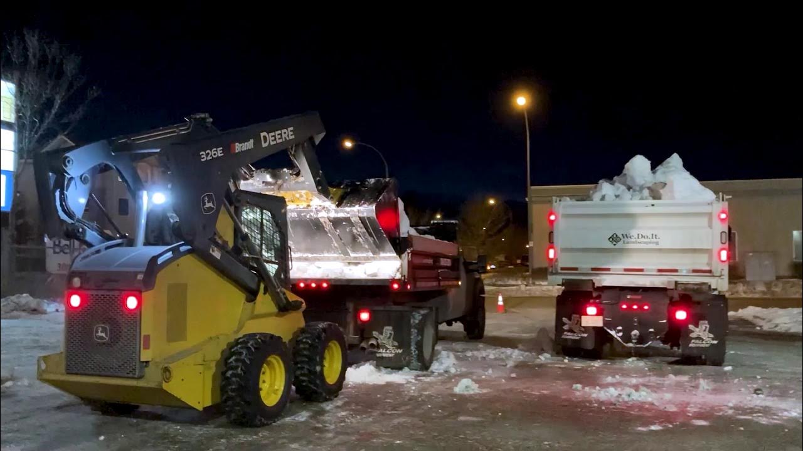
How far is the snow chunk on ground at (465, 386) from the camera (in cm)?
928.1
